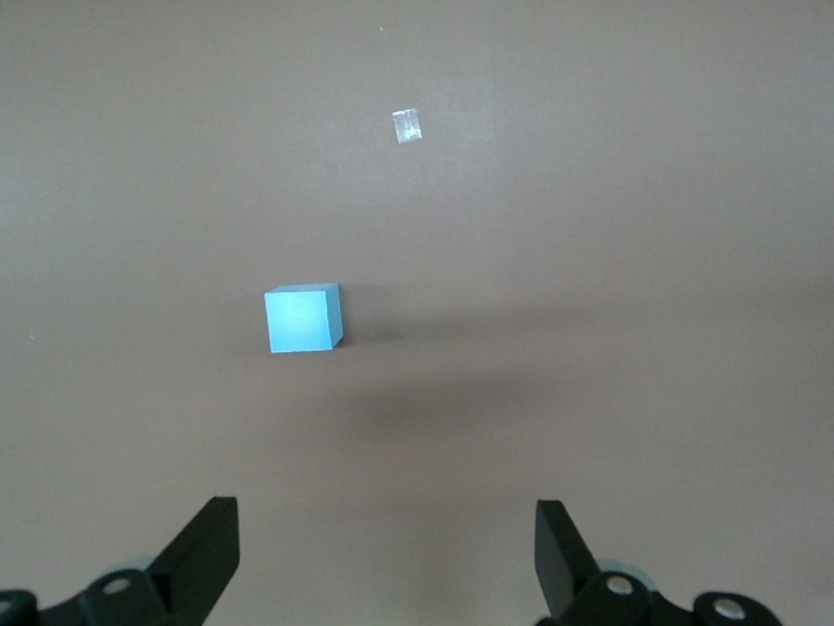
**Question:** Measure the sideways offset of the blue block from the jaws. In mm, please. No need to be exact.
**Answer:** left 104 mm

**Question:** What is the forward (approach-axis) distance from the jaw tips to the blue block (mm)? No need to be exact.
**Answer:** approx. 325 mm

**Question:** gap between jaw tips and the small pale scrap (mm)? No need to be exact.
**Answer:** approx. 422 mm

